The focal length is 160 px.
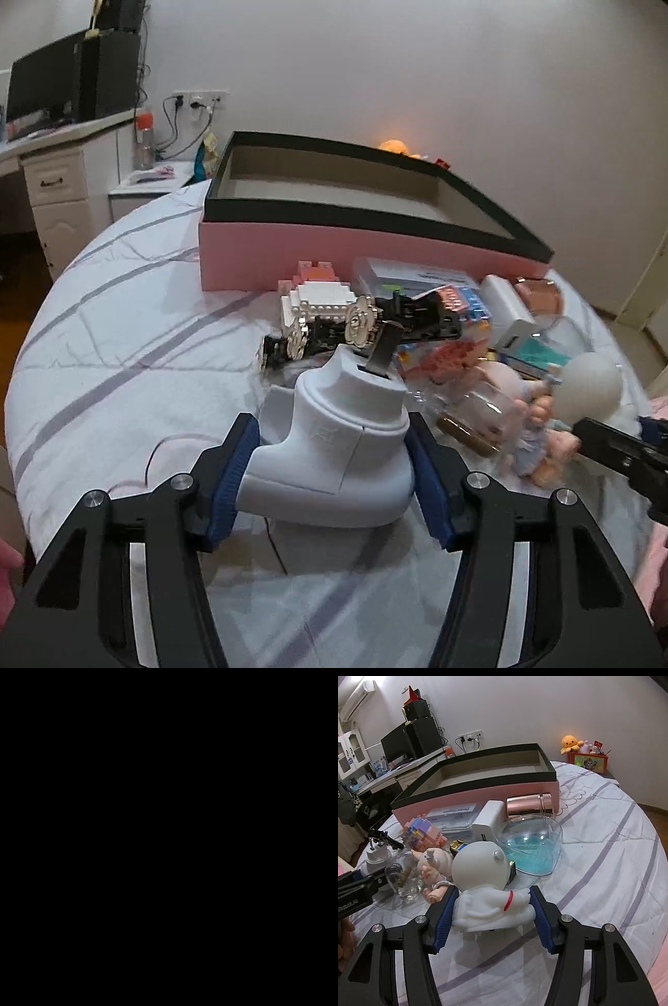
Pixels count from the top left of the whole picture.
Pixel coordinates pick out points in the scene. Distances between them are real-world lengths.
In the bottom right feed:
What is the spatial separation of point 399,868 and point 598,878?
200 mm

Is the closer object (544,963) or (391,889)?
(544,963)

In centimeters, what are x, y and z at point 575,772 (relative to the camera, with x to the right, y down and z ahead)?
(16.2, -15.3, 29.6)

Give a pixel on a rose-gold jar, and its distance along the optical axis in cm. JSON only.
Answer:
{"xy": [528, 804], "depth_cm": 16.8}

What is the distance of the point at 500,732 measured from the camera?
1.152m

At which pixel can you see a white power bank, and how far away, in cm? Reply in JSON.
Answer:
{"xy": [487, 821], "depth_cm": 16.3}

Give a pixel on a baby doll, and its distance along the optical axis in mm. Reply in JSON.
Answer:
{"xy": [431, 863], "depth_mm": 127}

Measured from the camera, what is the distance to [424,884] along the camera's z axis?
142 mm

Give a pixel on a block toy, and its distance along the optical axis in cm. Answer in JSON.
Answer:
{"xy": [424, 833], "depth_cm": 15.1}

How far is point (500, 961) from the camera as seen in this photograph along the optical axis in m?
0.090

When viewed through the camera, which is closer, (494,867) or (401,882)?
(494,867)

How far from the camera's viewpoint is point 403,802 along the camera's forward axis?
22.3cm

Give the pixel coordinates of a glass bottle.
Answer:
(404,878)

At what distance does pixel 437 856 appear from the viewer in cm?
13.5

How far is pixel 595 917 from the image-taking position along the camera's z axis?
0.100 meters

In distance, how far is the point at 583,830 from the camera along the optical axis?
0.567ft

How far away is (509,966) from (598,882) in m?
0.104

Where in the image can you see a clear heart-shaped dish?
[530,848]

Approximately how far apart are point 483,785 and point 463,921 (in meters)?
0.167

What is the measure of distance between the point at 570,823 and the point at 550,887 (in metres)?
0.094

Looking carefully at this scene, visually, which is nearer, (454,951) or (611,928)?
(611,928)

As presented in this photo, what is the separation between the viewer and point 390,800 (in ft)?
5.047

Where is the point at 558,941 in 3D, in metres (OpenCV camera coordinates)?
(0.028, 0.048, 0.061)
